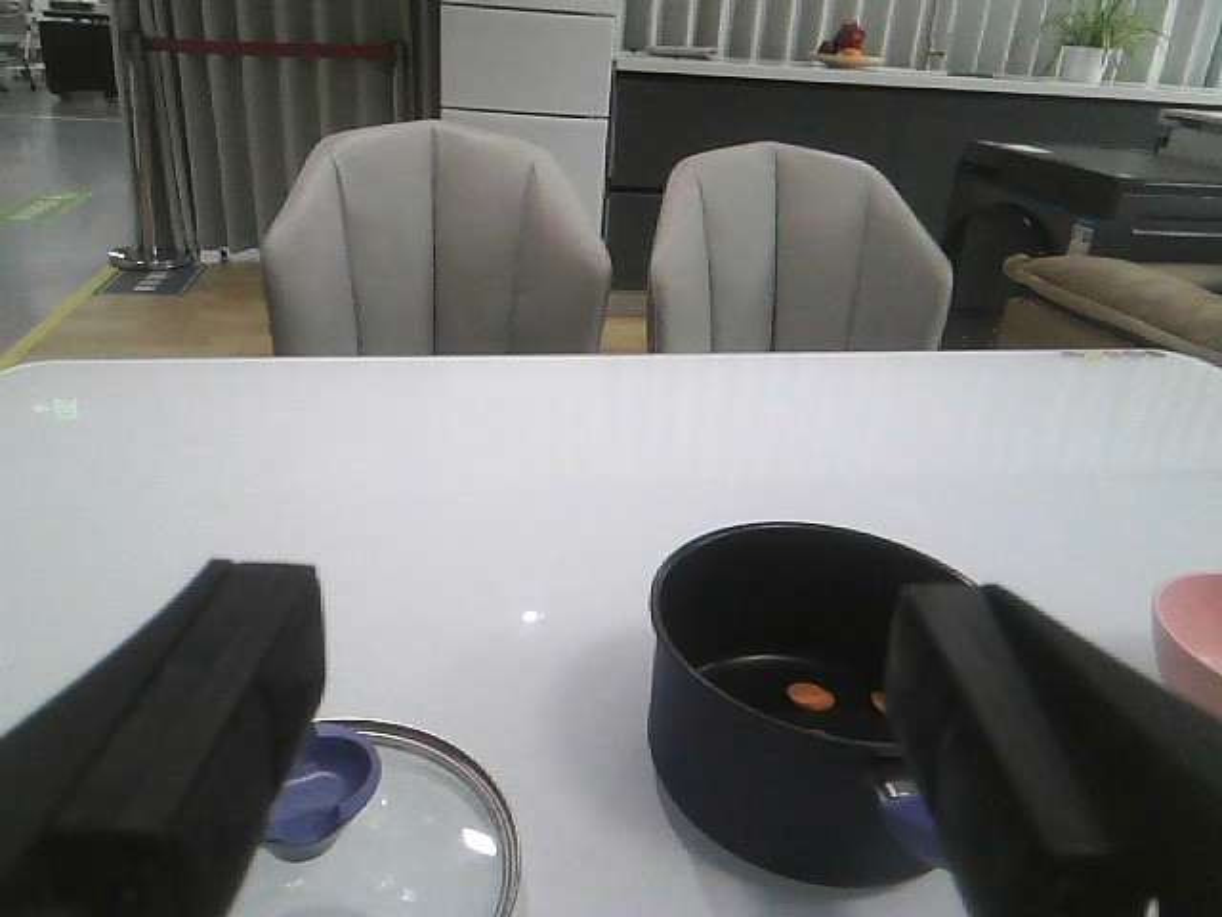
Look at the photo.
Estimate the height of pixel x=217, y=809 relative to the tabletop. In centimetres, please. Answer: It's 27.6 centimeters up.
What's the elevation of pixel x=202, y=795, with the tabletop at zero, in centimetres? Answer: Its height is 27.9 centimeters.
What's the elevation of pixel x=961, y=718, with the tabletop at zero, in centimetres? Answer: It's 28.0 centimeters up.
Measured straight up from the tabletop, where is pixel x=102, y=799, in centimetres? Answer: It's 28.2 centimeters up.
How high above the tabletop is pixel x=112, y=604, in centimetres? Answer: It's 0.0 centimeters up.
